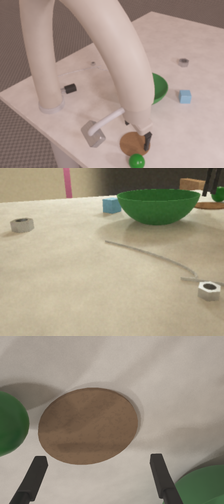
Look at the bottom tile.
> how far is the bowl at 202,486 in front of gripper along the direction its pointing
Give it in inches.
1.0 in
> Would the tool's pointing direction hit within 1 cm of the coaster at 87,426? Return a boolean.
false
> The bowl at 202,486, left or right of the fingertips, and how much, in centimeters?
right 11.1 cm
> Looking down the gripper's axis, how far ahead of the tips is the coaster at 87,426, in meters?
0.021 m
